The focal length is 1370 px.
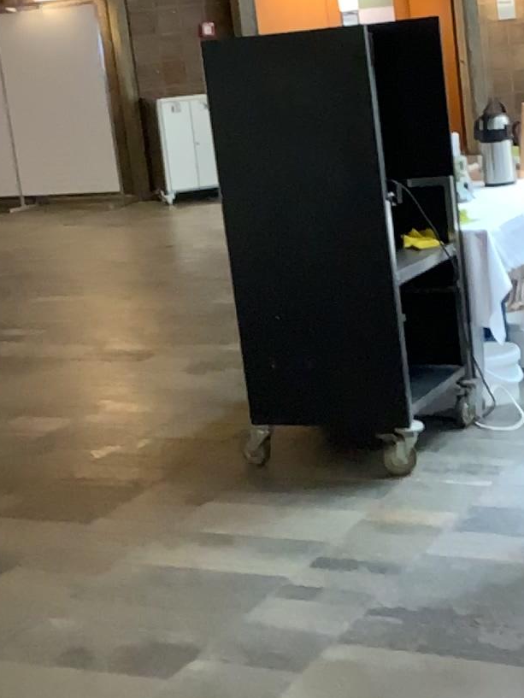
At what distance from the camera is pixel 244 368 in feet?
16.1

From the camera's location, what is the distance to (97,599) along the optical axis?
13.0ft

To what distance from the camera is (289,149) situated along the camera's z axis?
4.51 m

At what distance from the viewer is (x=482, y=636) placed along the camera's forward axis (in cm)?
339

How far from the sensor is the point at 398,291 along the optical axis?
4.83m

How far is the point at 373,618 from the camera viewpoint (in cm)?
359

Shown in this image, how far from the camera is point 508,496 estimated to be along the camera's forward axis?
433 cm

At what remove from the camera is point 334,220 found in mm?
4493
